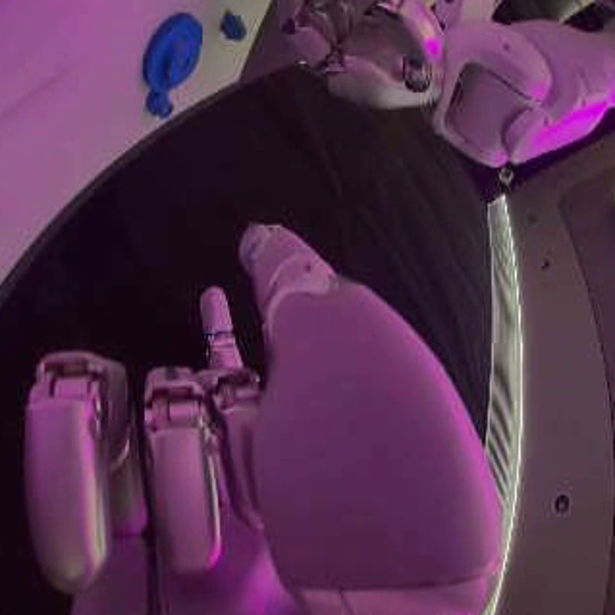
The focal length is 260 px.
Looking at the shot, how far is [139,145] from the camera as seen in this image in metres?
0.23

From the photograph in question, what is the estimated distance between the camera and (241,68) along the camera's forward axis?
0.30 meters

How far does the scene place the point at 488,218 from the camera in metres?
2.10

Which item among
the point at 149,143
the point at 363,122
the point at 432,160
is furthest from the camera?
the point at 432,160

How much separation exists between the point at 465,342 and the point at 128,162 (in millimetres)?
1510

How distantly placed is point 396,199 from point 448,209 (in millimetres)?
621

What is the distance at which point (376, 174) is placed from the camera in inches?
45.34

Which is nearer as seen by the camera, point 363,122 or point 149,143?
point 149,143

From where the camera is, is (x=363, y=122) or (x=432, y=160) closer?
(x=363, y=122)

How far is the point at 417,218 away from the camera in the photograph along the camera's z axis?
1.27 meters

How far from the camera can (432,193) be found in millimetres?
1471

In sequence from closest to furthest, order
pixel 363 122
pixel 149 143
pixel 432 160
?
1. pixel 149 143
2. pixel 363 122
3. pixel 432 160

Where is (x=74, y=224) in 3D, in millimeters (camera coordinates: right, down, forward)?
(-229, -74, 194)

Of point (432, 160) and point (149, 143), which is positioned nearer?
point (149, 143)

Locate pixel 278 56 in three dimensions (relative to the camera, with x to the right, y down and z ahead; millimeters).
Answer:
(-42, -339, 370)

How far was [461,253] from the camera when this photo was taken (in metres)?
1.50

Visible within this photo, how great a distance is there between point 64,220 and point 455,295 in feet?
5.06

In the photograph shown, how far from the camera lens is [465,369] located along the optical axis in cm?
122.7

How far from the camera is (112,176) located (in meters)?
0.21

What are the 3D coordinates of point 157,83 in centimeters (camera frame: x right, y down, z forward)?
(-12.4, -15.9, 17.5)

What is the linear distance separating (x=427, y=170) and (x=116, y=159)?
1.72 m

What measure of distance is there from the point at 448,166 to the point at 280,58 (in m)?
1.89

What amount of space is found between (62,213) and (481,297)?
6.367ft
